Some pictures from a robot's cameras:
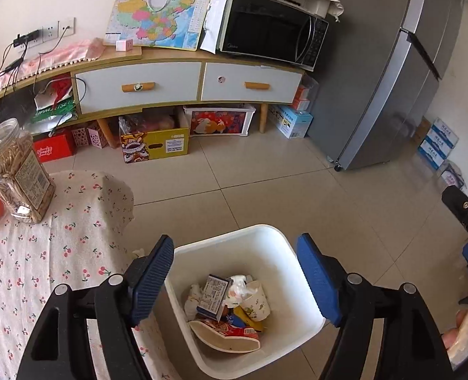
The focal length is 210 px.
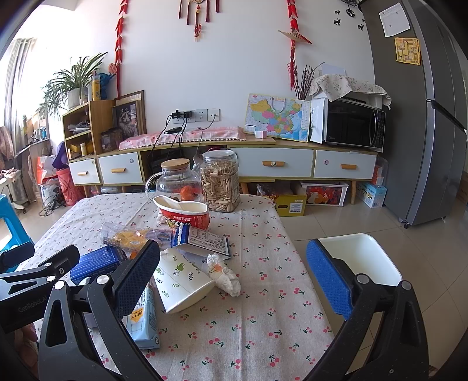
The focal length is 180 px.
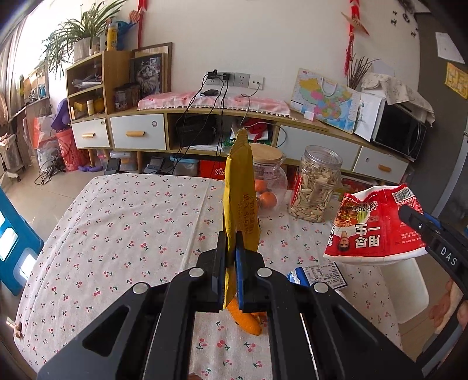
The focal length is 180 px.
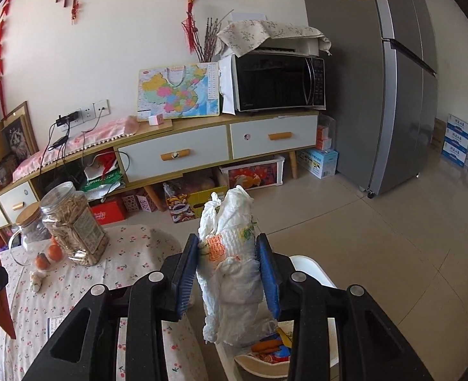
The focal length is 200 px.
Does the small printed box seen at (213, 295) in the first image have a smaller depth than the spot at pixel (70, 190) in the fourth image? No
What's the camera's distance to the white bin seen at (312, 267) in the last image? 341 mm
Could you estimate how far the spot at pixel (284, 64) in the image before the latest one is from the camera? 816 mm
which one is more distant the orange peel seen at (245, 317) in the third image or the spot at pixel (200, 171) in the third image The spot at pixel (200, 171) in the third image
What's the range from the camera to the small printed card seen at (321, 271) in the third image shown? 258 mm
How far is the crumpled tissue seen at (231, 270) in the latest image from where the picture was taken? 98 mm
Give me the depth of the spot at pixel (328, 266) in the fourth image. 615 mm
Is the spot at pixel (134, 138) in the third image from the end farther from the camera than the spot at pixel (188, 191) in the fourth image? Yes
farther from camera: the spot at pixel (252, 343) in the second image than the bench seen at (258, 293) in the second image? No
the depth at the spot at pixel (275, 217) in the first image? 740 mm
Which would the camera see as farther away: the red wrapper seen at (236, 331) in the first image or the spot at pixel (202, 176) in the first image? The spot at pixel (202, 176) in the first image
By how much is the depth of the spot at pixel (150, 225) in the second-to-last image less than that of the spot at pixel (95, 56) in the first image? 153 mm
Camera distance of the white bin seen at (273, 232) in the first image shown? 374 mm
